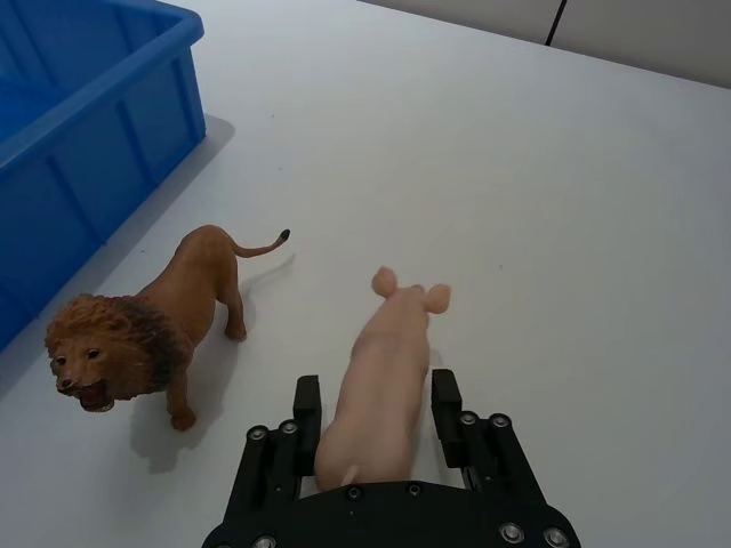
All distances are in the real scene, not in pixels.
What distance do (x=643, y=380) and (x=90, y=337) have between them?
0.220 metres

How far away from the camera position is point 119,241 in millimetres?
226

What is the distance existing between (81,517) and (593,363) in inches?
8.36

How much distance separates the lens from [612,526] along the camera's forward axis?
0.163 metres

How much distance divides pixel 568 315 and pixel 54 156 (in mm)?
239

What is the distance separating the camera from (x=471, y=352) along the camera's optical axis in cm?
20.4

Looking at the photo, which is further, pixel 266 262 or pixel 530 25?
pixel 530 25

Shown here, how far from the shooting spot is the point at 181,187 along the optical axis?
0.833 feet

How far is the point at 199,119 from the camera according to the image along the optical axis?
269 mm

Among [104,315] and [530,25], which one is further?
[530,25]

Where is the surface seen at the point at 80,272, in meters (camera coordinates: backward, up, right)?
(-0.212, 0.001, -0.137)

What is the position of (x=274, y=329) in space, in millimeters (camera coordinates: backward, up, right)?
(-203, -25, -42)

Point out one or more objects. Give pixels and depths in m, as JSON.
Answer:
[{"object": "box", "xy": [104, 114], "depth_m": 0.196}, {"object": "pig", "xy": [388, 355], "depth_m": 0.158}, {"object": "lion", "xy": [161, 321], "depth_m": 0.138}]

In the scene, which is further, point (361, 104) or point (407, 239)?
point (361, 104)

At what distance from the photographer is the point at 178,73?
237mm

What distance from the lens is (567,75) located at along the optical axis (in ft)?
1.256

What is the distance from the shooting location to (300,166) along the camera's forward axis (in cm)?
27.5

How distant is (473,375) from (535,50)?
1.125 feet
